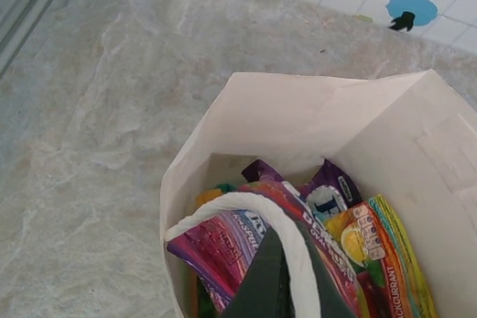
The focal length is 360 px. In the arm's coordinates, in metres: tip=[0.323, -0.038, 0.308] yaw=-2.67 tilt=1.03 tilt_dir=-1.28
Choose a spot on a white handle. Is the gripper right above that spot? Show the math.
White handle: pixel (302, 276)
Going straight down, the gripper lands at: (197, 303)
Offset right in the image ≈ -0.005 m (measured in the arm's xy plane; from this camera angle, the point appears right of the landing spot)
Offset up in the image ≈ -0.011 m (measured in the arm's xy plane; from this camera angle, the point appears above the landing spot)
Image right, in the arm's axes = (cos(yaw), sin(yaw)) = (cos(-2.67), sin(-2.67)) = (-0.891, -0.454)
Image up, in the arm's axes = (-sin(yaw), cos(yaw)) = (0.454, -0.891)
Move = offset right × image right + offset up × image up = -0.005 × (-0.891, -0.454) + (-0.011) × (0.454, -0.891) = (-0.001, 0.012) m
Goal = tip + move = (0.323, -0.038) + (-0.001, 0.012) = (0.322, -0.026) m
Distance to move = √((-0.001)² + 0.012²) = 0.012 m
Lined up (within 0.02 m)? 0.012 < 0.02, so yes
